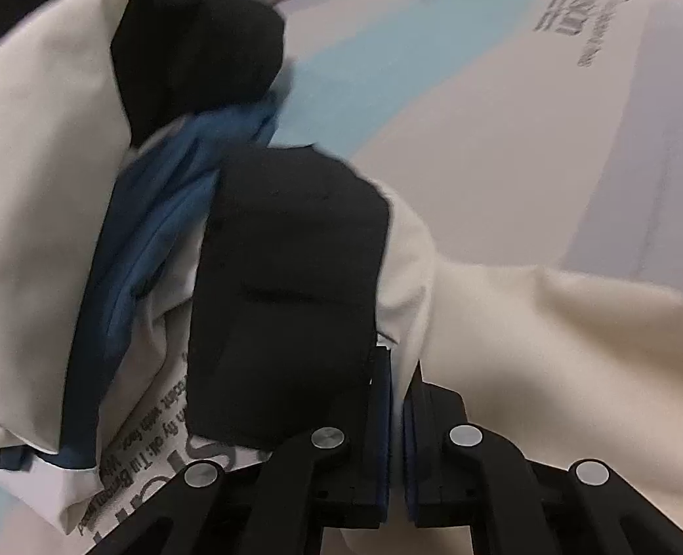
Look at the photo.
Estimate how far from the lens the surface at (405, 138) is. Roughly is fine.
27 centimeters
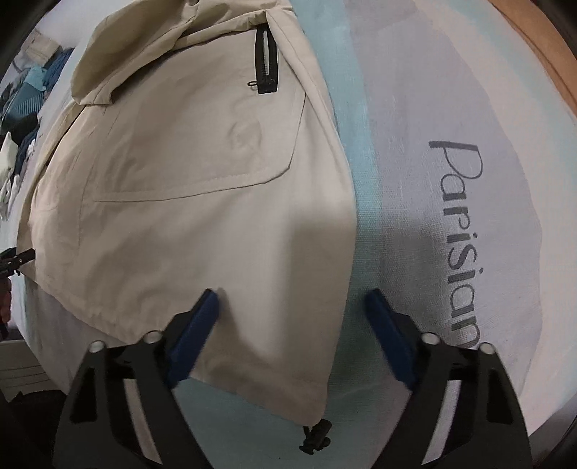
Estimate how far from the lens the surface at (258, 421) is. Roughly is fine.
10 centimeters
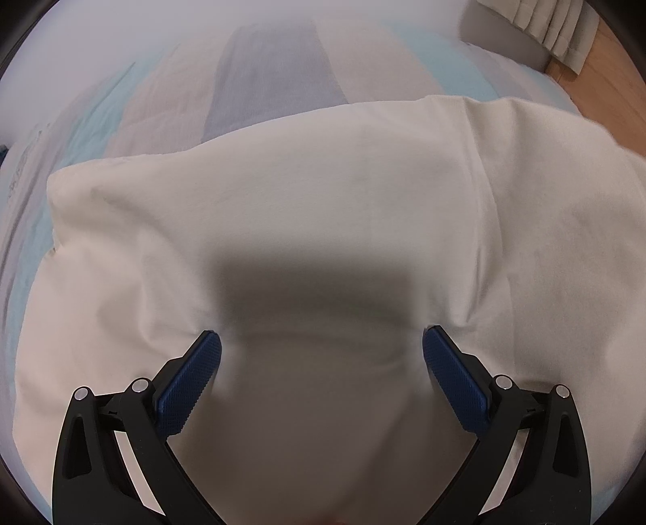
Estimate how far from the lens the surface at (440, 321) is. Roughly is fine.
12 centimeters
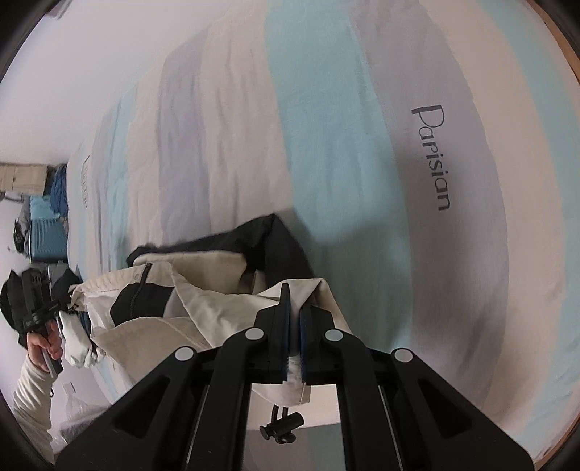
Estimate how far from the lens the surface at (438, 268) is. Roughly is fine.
21 centimeters
